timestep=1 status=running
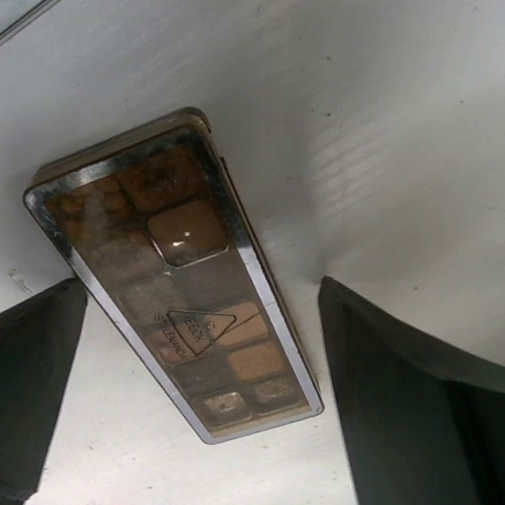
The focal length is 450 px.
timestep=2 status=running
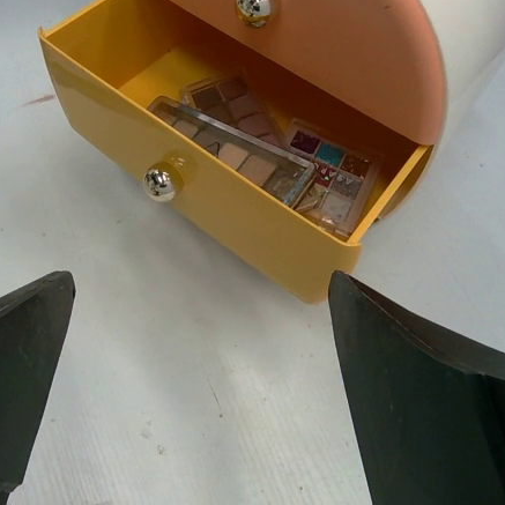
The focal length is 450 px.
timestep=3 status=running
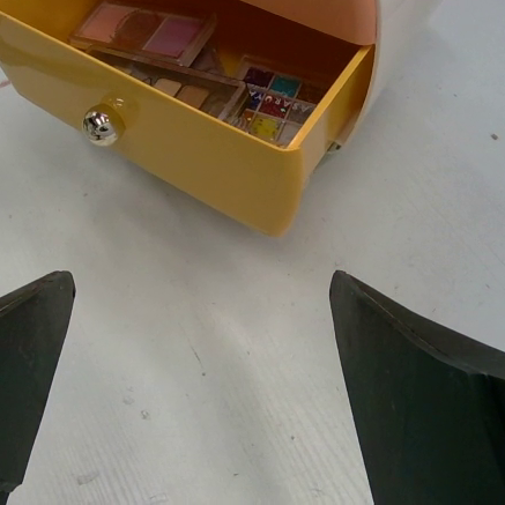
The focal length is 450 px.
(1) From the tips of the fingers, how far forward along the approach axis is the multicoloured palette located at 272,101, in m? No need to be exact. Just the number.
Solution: 0.17
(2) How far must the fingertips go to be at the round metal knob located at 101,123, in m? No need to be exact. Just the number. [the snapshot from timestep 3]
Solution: 0.14
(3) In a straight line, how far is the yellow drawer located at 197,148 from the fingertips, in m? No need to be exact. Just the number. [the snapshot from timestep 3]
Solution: 0.10
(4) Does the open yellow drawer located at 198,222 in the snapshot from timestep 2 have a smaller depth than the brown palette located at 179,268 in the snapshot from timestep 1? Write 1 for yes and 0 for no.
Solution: 0
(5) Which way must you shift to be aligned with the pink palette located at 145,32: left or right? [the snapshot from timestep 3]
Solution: left
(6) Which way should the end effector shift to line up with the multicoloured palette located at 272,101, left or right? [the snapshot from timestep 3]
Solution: right
